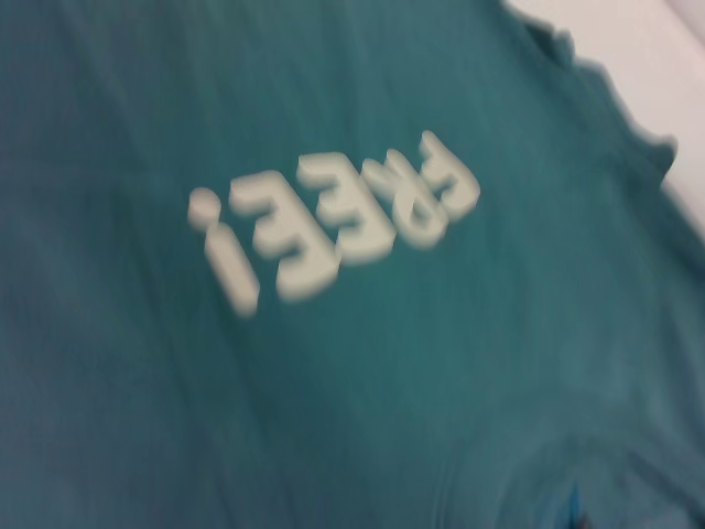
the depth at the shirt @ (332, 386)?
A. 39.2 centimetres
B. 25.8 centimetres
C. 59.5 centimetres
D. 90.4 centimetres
B.
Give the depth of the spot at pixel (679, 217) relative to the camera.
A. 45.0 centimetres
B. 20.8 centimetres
A.
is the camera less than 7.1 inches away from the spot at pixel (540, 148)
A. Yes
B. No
B.
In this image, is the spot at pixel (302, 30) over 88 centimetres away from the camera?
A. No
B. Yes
A.
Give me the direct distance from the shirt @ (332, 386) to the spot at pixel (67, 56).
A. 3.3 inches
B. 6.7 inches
B.
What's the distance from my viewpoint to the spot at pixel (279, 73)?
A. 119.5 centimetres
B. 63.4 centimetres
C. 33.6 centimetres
C.
